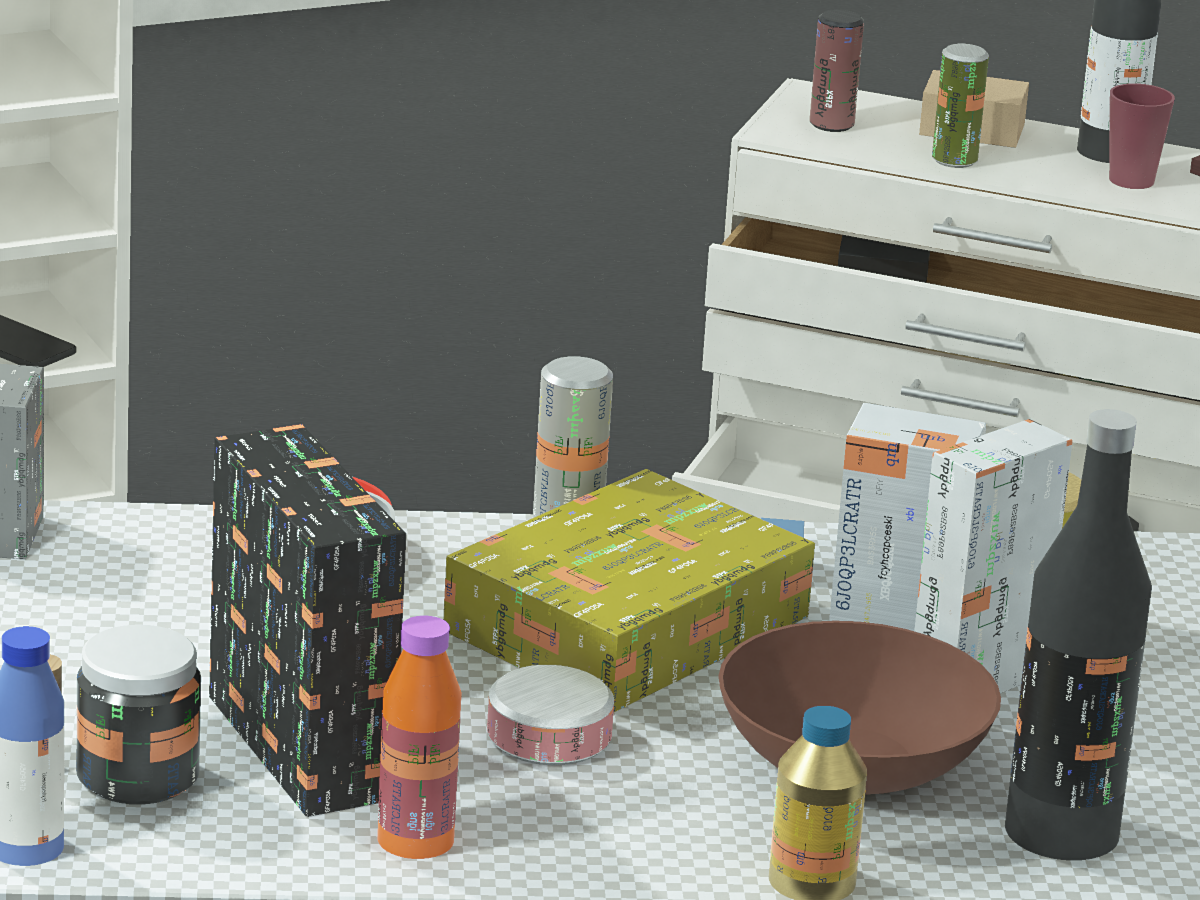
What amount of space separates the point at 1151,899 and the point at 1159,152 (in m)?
2.13

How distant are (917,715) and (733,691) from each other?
0.441 ft

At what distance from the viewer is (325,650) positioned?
2654 millimetres

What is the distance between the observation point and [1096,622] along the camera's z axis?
263.6cm

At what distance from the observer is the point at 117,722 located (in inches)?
105.24

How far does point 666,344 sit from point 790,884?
2692mm

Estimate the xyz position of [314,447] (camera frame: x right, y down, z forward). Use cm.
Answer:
(-18.9, -0.2, 275.0)

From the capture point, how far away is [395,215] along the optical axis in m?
5.64

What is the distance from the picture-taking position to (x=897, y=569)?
2925 mm

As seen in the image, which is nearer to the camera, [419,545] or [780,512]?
[419,545]

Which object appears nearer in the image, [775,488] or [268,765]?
[268,765]

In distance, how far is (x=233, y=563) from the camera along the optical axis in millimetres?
2757

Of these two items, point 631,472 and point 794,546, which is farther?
point 631,472

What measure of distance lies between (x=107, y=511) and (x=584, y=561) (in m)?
0.39

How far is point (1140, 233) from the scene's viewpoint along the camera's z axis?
4.64m

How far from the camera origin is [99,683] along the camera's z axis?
8.767 ft

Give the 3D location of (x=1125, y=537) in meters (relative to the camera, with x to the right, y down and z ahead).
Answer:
(0.334, 0.056, 2.636)
